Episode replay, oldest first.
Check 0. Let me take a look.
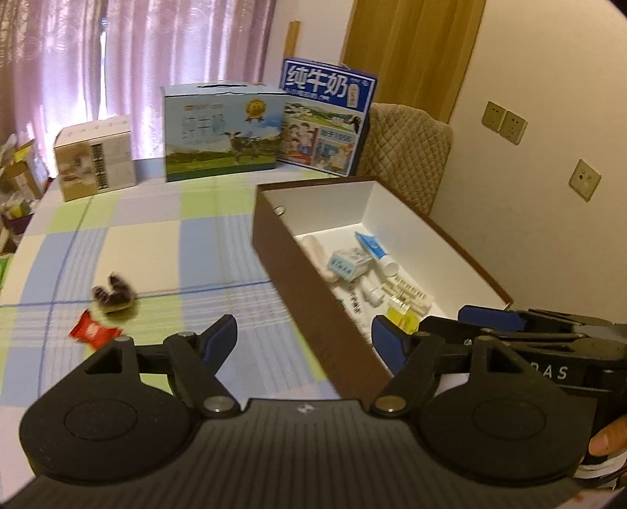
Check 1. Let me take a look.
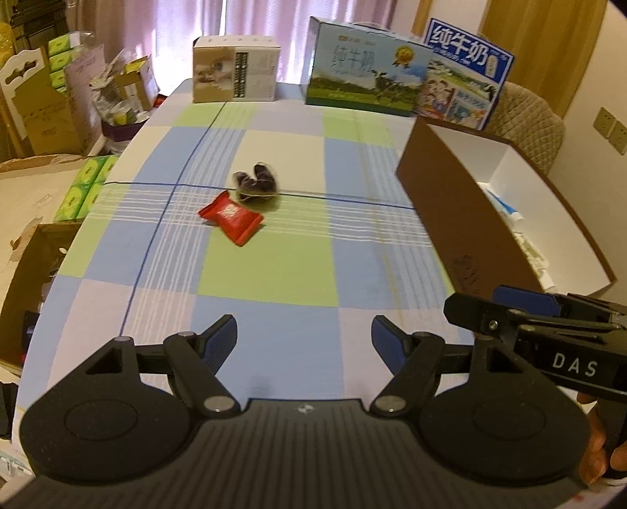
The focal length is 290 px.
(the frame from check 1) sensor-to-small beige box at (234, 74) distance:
51.4 cm
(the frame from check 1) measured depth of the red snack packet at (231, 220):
33.0 cm
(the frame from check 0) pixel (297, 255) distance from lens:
34.0 cm
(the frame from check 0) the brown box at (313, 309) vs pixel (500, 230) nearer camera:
The brown box at (313, 309)
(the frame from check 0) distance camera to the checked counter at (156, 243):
45.2 cm
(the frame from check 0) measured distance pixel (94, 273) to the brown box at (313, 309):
34.8 cm
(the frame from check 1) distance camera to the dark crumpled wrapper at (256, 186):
34.8 cm
